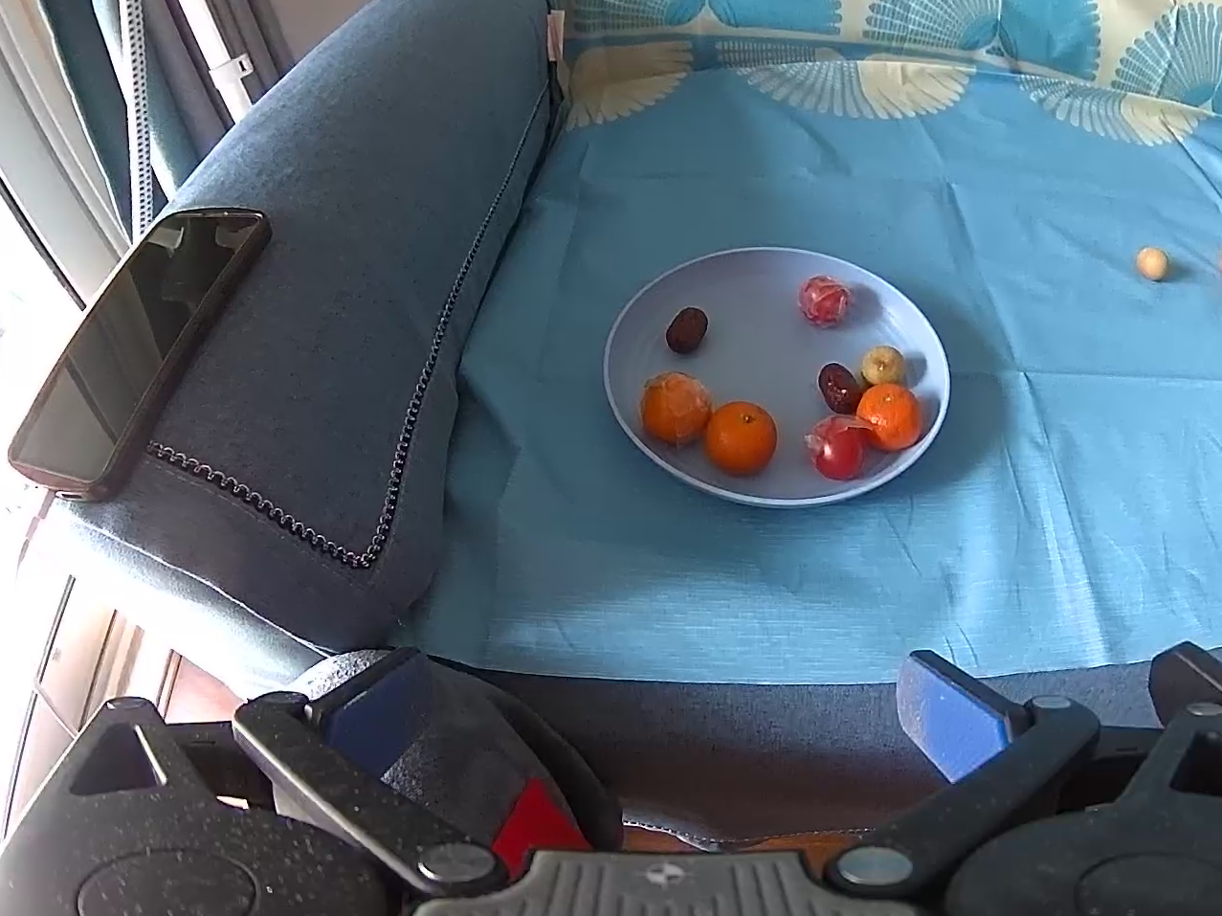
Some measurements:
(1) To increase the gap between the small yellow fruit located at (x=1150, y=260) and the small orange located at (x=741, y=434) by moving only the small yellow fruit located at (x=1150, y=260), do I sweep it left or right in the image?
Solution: right
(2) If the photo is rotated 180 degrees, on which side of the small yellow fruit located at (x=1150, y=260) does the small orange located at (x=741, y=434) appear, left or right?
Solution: right
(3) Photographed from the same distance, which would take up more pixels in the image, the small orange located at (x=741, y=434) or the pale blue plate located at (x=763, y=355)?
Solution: the pale blue plate
